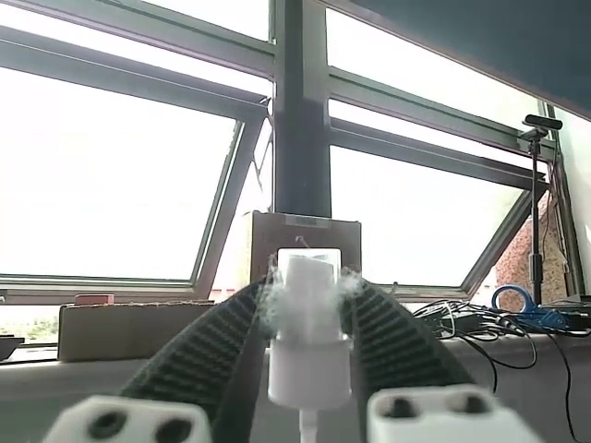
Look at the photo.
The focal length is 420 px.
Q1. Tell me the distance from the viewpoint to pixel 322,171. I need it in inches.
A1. 33.0 in

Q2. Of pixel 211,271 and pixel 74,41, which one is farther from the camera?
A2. Pixel 211,271

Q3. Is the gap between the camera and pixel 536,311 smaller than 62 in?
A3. Yes

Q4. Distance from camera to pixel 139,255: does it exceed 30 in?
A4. Yes

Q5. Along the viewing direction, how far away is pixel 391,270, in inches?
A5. 60.8 in

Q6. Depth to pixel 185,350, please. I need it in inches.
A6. 3.9 in

